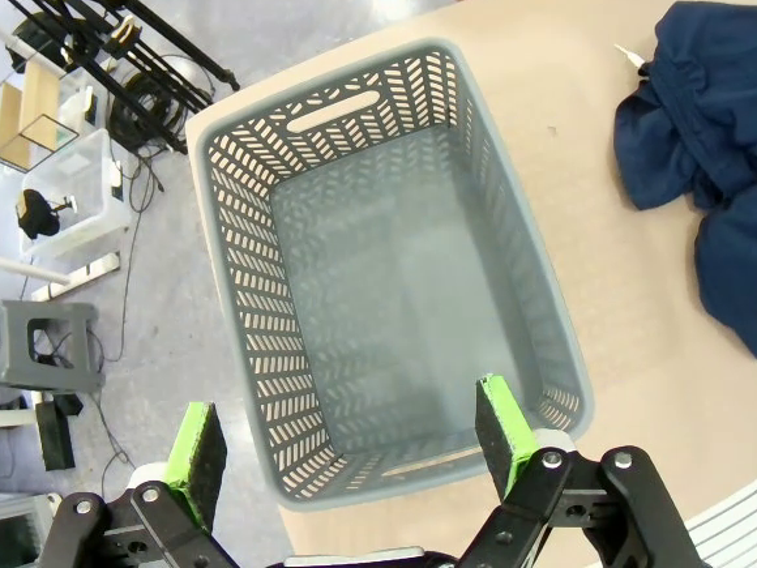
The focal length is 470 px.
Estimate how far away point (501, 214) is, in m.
0.356
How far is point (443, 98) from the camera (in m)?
0.400
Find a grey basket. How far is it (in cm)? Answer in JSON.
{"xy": [385, 277], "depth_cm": 43.2}
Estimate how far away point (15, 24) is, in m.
2.209
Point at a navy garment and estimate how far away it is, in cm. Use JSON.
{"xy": [695, 129], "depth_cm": 33.9}
